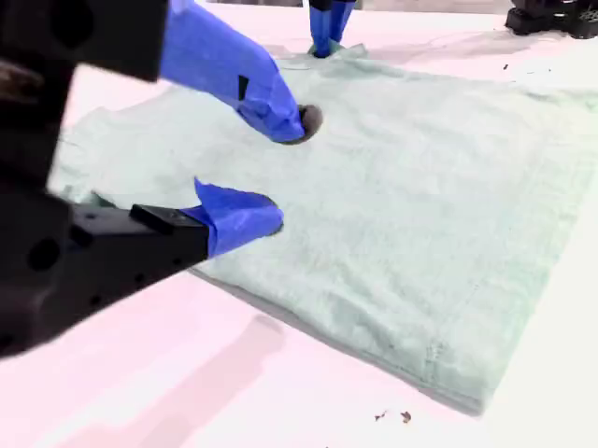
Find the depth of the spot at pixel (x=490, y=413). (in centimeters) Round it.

17

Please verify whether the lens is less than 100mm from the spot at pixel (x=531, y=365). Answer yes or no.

No

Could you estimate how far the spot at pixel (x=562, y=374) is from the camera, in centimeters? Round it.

18

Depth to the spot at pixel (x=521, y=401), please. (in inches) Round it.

7

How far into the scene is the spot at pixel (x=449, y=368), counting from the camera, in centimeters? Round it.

19

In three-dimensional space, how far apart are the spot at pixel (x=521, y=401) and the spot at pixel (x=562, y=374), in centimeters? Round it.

3

